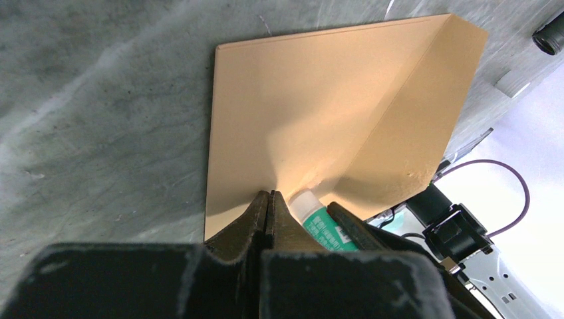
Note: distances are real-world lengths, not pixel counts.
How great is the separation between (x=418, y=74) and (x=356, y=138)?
4.7cm

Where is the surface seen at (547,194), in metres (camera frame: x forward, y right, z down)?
(0.620, 0.580, 0.072)

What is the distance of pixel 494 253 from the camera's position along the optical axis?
436 millimetres

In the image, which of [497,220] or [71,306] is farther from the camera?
[497,220]

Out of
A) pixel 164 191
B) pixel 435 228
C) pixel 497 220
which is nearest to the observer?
pixel 164 191

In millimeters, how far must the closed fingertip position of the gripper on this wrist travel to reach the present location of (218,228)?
33

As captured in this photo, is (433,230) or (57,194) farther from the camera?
(433,230)

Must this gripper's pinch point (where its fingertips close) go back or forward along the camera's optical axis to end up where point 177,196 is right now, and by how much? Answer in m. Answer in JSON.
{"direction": "back", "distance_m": 0.041}

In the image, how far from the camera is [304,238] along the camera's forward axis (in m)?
0.09

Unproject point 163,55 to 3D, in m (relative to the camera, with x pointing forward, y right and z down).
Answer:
(0.062, -0.026, -0.023)

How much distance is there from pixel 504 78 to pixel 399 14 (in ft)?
0.83

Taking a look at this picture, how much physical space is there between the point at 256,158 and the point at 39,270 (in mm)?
88

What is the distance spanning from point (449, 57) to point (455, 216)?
42.6cm

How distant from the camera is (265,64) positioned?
0.266 ft

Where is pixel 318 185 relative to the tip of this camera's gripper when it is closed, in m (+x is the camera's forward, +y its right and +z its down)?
(0.044, 0.031, -0.001)

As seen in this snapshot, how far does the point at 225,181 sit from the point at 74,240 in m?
0.05

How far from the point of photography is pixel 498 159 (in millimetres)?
673

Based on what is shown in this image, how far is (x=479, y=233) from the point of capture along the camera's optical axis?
17.81 inches

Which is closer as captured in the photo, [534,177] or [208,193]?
[208,193]

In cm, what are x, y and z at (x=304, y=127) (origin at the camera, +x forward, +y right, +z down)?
(12.2, 1.0, -1.4)

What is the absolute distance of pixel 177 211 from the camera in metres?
0.12

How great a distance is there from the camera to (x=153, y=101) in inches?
2.74

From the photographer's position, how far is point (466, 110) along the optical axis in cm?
30.4

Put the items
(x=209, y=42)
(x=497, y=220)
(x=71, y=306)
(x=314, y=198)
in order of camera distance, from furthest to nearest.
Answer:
(x=497, y=220), (x=314, y=198), (x=209, y=42), (x=71, y=306)

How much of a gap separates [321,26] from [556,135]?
2.412ft

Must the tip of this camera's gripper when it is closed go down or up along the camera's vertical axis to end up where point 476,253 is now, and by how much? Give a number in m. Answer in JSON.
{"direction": "down", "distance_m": 0.127}

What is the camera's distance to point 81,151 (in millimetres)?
69
